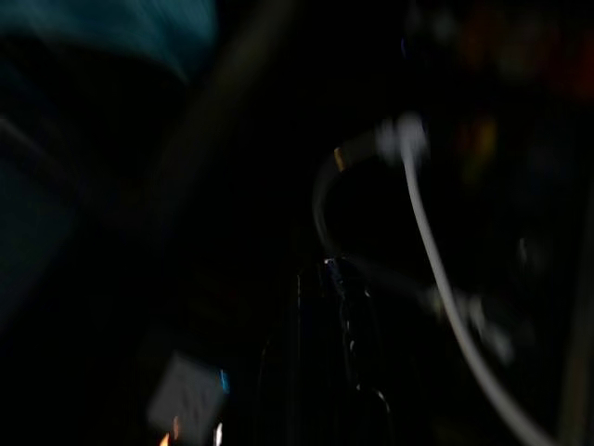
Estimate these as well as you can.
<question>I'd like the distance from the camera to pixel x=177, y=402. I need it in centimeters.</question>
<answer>47</answer>
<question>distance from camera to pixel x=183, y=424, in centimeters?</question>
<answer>46</answer>
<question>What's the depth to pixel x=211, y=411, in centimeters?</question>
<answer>46</answer>
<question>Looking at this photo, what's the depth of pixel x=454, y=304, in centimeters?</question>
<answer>35</answer>
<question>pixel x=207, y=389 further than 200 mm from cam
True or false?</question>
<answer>true</answer>
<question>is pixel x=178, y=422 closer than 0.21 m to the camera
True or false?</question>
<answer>false</answer>
